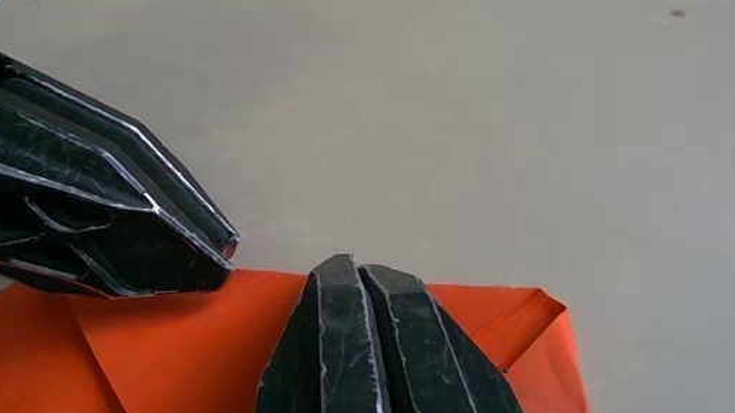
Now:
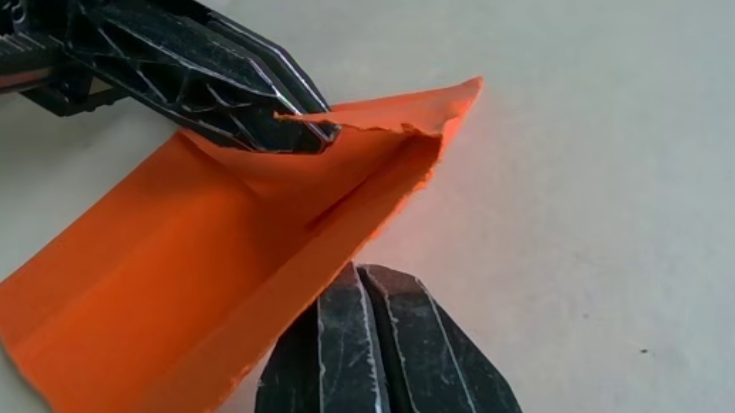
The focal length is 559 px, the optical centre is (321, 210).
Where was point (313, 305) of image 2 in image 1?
on the gripper
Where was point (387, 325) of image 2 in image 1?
on the gripper
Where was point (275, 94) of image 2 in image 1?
moved
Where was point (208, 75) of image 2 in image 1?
moved
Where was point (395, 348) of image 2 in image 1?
on the gripper
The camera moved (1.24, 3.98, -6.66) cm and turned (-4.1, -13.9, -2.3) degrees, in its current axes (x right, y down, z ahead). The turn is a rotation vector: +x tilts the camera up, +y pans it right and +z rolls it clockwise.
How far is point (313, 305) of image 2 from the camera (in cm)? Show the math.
Match in image 1: it moves with the camera, so can't triangulate
Depth by eye ≈ 7.7 cm
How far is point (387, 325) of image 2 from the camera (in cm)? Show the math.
Match in image 1: it moves with the camera, so can't triangulate
Depth by eye ≈ 7.3 cm
